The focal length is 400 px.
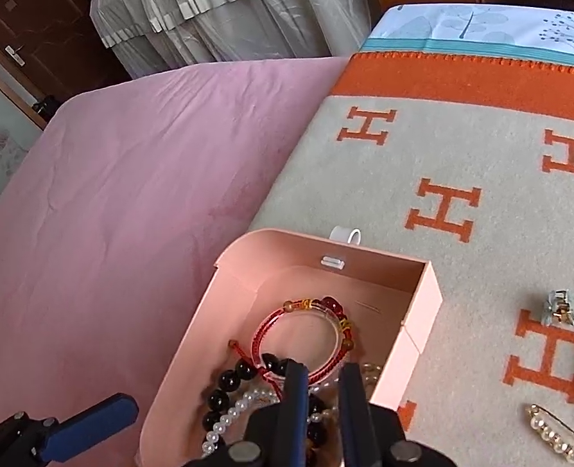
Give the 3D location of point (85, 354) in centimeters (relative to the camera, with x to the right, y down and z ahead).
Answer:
(-32.9, 18.5, 55.1)

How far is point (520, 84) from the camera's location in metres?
0.276

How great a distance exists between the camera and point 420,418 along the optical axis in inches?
7.35

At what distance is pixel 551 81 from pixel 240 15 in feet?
4.172

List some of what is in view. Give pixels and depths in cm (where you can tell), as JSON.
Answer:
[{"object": "pearl pin", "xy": [567, 437], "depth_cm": 14.1}, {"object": "red cord bangle", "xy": [304, 338]}, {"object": "pink box", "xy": [420, 318], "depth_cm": 18.8}]

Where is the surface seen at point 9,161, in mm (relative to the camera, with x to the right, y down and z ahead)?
(-1710, -483, 1956)

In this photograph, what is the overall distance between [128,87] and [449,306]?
1.193 m

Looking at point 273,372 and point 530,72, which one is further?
point 530,72

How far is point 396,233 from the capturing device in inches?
10.14

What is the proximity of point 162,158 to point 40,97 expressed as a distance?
8.157ft

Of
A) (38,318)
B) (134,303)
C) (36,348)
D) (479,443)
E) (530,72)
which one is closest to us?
(479,443)

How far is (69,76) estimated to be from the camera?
2519 mm

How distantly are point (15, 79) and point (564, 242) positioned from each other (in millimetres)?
3197

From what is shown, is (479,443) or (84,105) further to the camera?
(84,105)

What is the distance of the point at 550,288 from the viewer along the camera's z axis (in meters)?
0.188

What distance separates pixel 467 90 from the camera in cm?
30.0

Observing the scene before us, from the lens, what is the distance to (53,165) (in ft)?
3.756

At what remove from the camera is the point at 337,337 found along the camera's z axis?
0.744 feet
